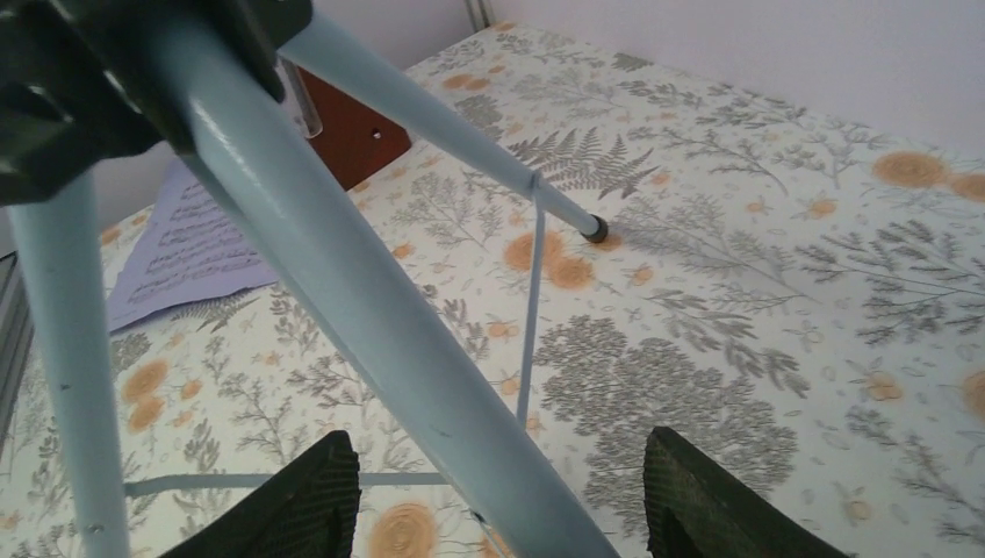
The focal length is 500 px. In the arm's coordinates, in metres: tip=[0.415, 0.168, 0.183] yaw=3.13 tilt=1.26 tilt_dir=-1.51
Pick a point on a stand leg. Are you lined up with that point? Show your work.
Stand leg: pixel (38, 229)
Spot straight below the gripper: (504, 461)
Error right in the image ≈ -0.074 m
Error up in the image ≈ 0.026 m
Image right, in the arm's axes = (cos(yaw), sin(yaw)) = (cos(3.13), sin(3.13)) = (-1.000, 0.012)
Image up, in the arm's axes = (-sin(yaw), cos(yaw)) = (-0.012, -1.000)
Move = error right × image right + error up × image up = -0.074 × (-1.000, 0.012) + 0.026 × (-0.012, -1.000) = (0.074, -0.027) m
Target = tip + move = (0.415, 0.168) + (0.074, -0.027) = (0.489, 0.141) m
Distance to move = √(0.074² + (-0.027)²) = 0.079 m
Lined up (within 0.02 m)? 0.079 ≥ 0.02, so no
